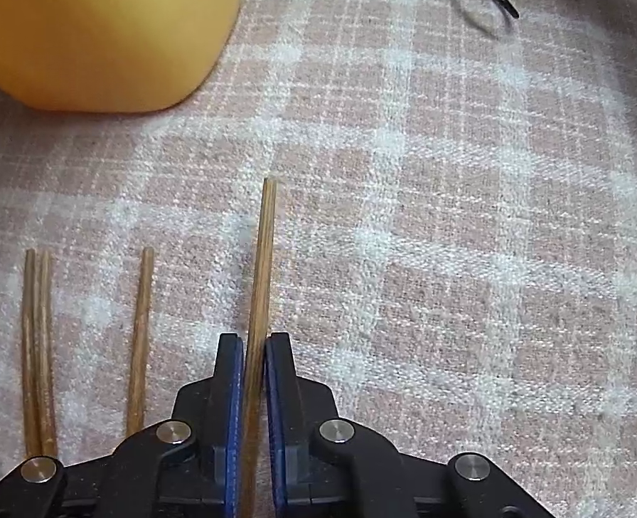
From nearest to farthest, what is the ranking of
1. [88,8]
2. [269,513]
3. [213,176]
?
[88,8], [269,513], [213,176]

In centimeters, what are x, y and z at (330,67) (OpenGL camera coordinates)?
(0.6, 7.6, -16.3)

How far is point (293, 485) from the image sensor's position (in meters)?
0.071

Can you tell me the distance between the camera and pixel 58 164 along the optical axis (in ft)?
0.554

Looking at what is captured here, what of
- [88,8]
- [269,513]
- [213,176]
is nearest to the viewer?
[88,8]

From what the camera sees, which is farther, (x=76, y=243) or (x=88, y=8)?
(x=76, y=243)

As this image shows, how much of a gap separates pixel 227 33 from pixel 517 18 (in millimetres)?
127

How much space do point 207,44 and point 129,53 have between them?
0.037 m

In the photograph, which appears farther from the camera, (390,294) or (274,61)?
(274,61)

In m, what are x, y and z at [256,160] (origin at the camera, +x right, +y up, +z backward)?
(-0.022, 0.036, -0.157)

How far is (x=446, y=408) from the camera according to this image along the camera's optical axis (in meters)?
0.129

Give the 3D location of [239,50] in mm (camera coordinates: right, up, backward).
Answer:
(-32, 90, -171)

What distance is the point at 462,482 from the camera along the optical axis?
0.226 feet

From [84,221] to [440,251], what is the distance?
13.7 centimetres

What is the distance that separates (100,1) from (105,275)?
0.100 m

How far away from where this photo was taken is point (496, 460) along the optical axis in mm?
123

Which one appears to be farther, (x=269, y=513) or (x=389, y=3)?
(x=389, y=3)

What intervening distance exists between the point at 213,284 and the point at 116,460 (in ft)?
0.276

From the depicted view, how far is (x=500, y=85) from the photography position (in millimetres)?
153

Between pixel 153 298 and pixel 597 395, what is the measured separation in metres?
0.161

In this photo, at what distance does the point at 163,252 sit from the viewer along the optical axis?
15.2 centimetres

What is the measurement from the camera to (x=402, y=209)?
14.6 centimetres

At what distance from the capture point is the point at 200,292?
0.147 m
